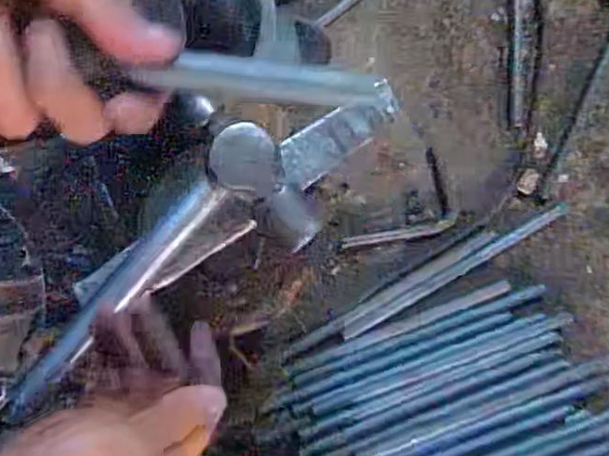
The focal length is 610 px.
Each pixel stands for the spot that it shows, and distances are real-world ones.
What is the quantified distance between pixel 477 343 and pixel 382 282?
0.435ft

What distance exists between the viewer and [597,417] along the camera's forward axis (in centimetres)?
84.5

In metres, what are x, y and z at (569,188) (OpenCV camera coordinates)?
(0.341, -0.061, 0.889)

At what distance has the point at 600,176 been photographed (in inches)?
35.59

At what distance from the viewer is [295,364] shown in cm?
81.6

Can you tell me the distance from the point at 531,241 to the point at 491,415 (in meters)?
0.223

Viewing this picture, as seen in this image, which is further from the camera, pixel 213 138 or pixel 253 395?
pixel 253 395

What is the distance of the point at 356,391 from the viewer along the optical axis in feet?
2.679

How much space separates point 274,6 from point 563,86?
1.356 ft

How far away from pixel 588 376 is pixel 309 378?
338mm

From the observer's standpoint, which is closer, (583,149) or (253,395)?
(253,395)

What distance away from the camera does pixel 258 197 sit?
1.458ft

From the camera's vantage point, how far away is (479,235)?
0.868m

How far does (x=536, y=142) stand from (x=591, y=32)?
0.173m

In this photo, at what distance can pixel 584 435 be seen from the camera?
2.743ft

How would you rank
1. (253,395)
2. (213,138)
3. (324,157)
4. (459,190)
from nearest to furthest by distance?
(213,138)
(324,157)
(253,395)
(459,190)

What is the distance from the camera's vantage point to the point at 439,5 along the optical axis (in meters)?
0.887

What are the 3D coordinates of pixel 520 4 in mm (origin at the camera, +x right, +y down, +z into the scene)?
(302, -325, 898)

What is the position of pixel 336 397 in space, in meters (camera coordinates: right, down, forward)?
(0.030, 0.200, 0.810)

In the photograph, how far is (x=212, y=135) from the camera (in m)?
0.441

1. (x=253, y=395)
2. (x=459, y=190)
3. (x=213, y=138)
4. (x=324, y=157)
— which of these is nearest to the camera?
(x=213, y=138)

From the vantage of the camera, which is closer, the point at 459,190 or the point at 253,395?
the point at 253,395

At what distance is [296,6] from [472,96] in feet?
0.917
